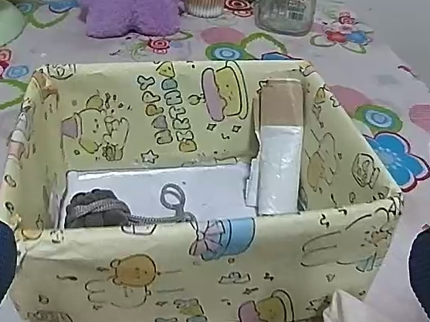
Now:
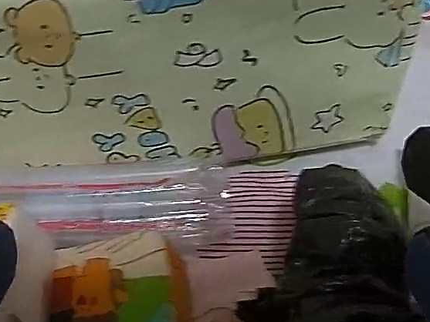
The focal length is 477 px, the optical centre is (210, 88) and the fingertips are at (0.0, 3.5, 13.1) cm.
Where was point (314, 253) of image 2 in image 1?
out of view
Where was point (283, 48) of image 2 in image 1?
[292, 270]
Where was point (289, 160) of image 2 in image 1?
out of view
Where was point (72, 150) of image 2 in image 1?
out of view
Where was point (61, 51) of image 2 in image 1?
[145, 279]
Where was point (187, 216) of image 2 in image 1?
out of view
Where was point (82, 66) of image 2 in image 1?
[158, 286]
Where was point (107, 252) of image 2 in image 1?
out of view
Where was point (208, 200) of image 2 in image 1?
out of view
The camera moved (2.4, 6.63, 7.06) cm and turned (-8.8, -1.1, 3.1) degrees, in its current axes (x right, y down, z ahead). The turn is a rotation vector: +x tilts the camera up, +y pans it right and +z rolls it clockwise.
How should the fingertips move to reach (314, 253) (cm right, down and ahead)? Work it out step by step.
Same point in image 1: out of view, so can't triangulate
Depth by eye: about 12.8 cm
Right of the camera: about 3.0 cm
Down from the camera: about 4.7 cm
From the fingertips = (right, down, depth) - fingertips = (3.0, 4.7, 12.8) - (0.0, 3.5, 13.1) = (3.0, 1.2, -0.3) cm
If I closed now, would that point be between the fingertips? maybe
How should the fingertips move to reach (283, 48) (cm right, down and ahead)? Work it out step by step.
Same point in image 1: (292, 270)
Lens distortion: too large to triangulate
Depth by eye: about 16.0 cm
Right of the camera = (x - centre x) * depth / focal length = (283 - 210) * 16.0 / 477 = 2.4 cm
Down from the camera = (y - centre y) * depth / focal length = (48 - 88) * 16.0 / 477 = -1.3 cm
From the fingertips = (right, down, depth) - fingertips = (2.4, -1.3, 16.0) - (0.0, 3.5, 13.1) = (2.4, -4.8, 2.9) cm
If I closed now, would that point be between the fingertips? no
